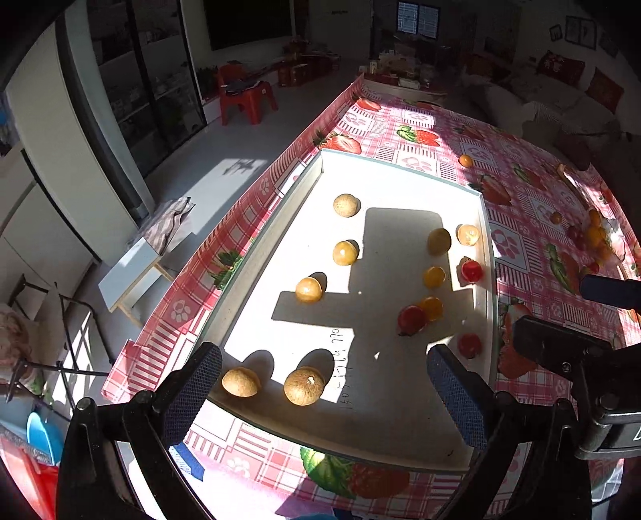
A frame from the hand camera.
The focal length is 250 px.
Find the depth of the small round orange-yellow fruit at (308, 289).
19.3 cm
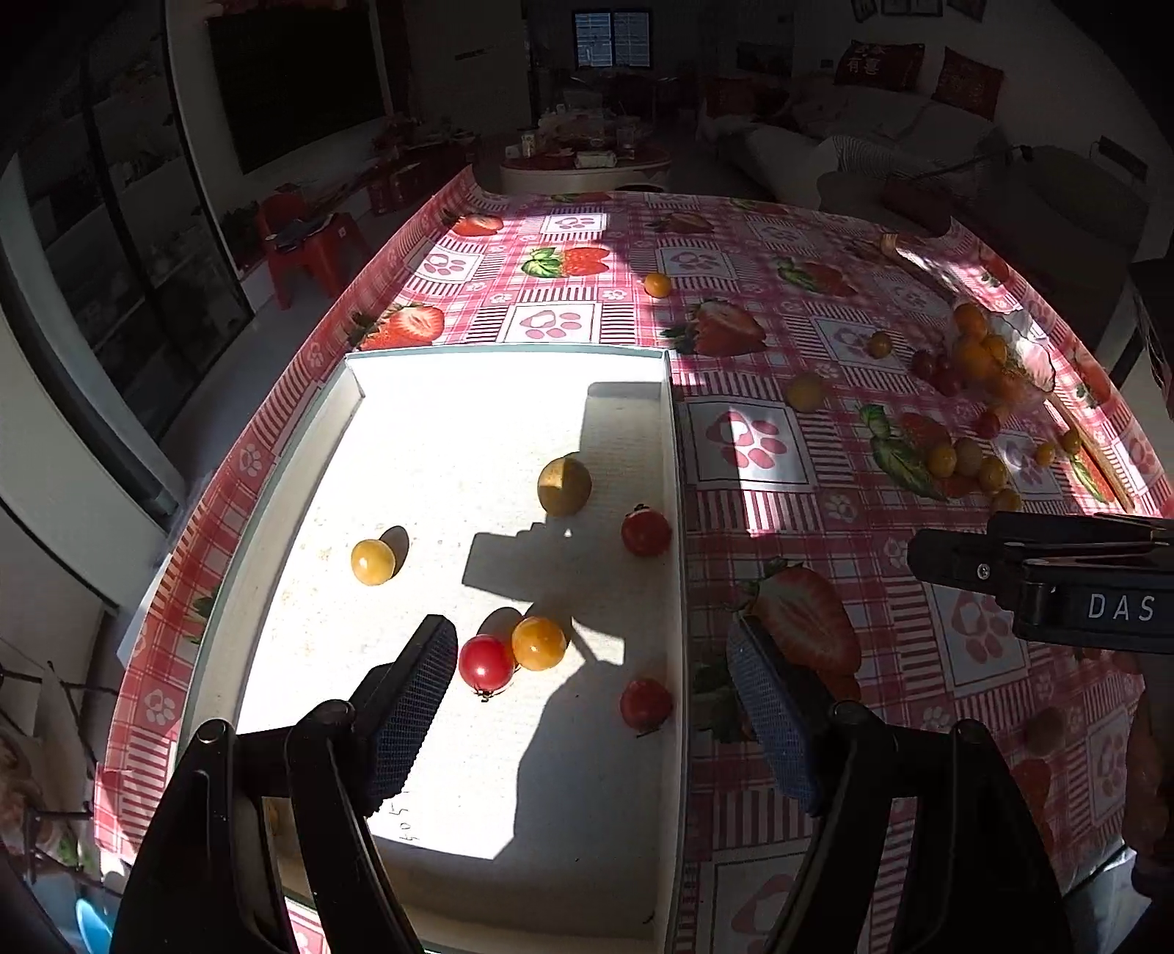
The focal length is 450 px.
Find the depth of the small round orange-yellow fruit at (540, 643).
16.5 cm
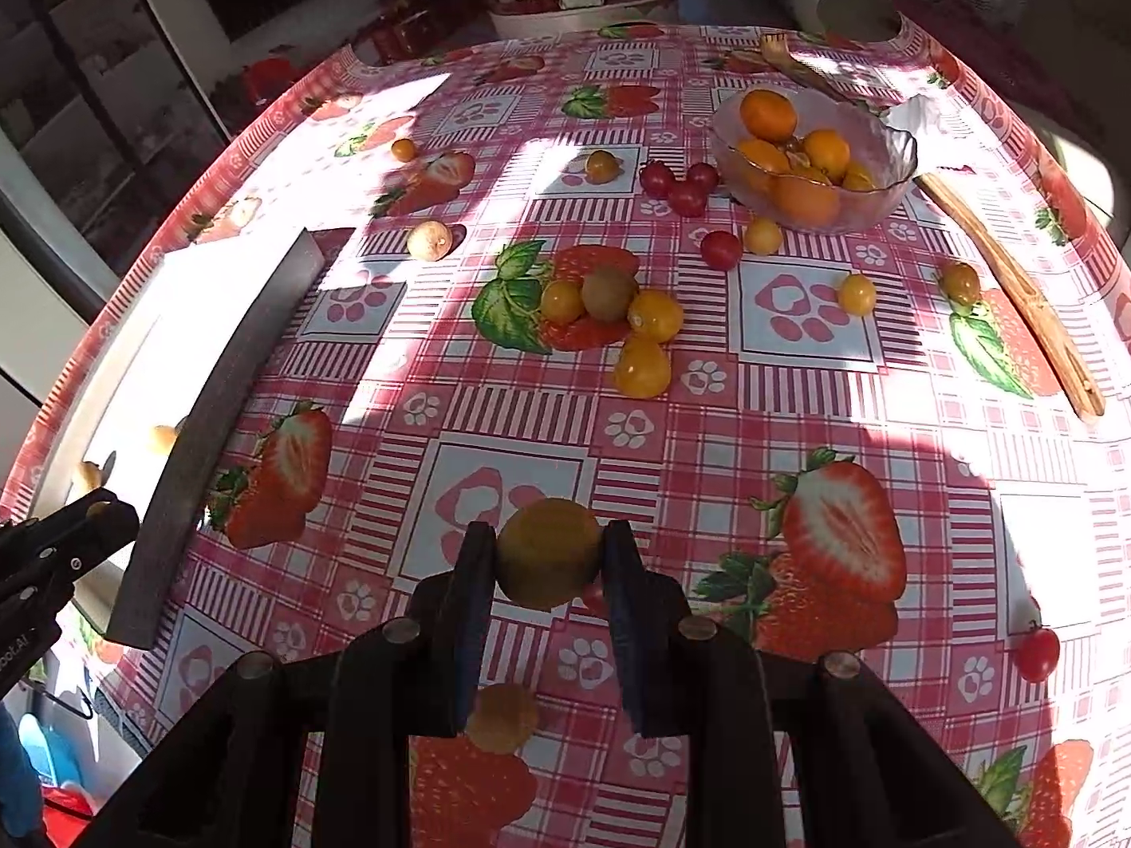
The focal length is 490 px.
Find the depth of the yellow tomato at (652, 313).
20.2 cm
